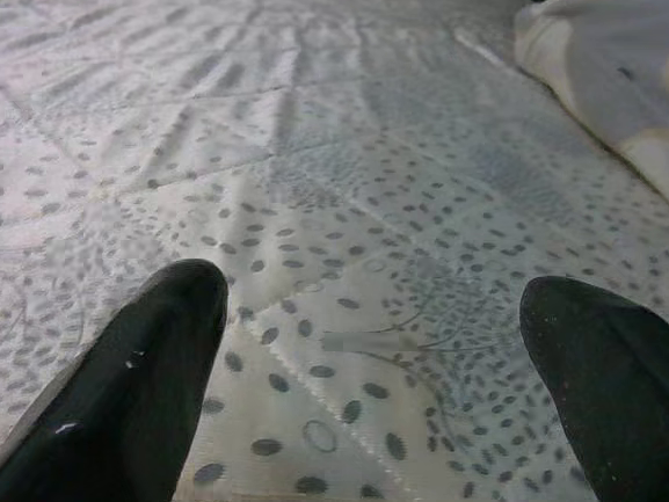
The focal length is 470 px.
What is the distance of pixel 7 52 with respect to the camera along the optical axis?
1.238ft

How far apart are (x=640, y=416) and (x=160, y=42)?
0.500m

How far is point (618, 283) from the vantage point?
249 millimetres

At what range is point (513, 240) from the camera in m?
0.263

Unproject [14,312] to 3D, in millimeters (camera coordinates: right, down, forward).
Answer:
(-114, 22, 170)

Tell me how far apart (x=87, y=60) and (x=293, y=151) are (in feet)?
0.691

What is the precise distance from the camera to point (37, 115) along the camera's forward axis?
0.297 meters

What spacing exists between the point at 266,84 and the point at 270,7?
0.353 m

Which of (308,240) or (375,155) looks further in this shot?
(375,155)

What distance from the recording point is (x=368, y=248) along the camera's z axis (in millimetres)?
232

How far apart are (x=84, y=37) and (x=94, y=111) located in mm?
180

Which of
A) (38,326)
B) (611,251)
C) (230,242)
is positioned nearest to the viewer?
(38,326)

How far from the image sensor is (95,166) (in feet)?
0.842

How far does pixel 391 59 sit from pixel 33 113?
38.9 centimetres

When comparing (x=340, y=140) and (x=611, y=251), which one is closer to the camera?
(x=611, y=251)

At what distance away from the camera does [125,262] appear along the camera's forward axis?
7.82 inches

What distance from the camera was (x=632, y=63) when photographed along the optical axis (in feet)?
1.299

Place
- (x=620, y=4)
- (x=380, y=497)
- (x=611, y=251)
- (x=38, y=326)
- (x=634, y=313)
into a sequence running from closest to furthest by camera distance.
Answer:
(x=634, y=313), (x=380, y=497), (x=38, y=326), (x=611, y=251), (x=620, y=4)

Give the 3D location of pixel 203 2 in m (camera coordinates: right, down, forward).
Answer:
(-0.175, -0.333, 0.640)

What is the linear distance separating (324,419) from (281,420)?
0.045ft

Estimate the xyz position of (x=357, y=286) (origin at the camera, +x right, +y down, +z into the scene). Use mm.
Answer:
(10, 16, 207)

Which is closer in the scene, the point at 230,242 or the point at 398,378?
the point at 398,378

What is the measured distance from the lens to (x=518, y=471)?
5.82 inches
